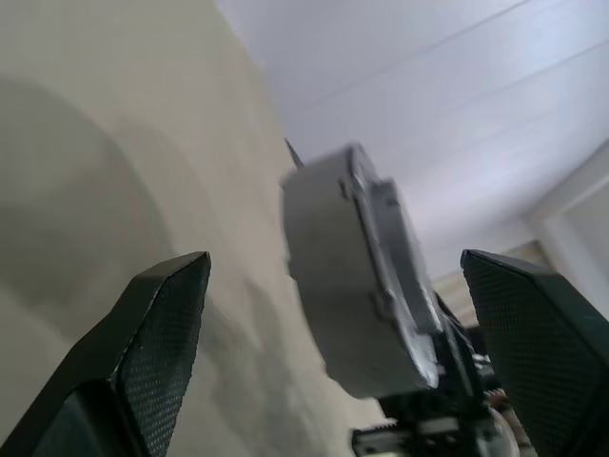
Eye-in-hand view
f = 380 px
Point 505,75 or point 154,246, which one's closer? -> point 154,246
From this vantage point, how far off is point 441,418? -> 18.1 centimetres
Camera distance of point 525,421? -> 7.6 centimetres
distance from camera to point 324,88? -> 86.2 centimetres
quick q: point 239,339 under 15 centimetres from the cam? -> no
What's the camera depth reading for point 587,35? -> 86.0 centimetres
